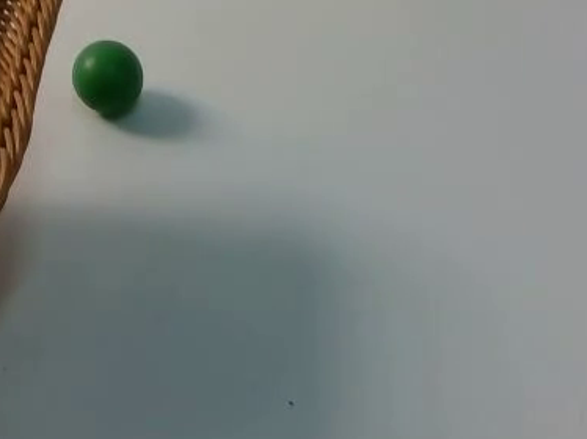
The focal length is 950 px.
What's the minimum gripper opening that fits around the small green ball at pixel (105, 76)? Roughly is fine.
Best guess: 4 cm.

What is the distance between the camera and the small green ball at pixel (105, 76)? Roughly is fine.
Depth: 57 cm.

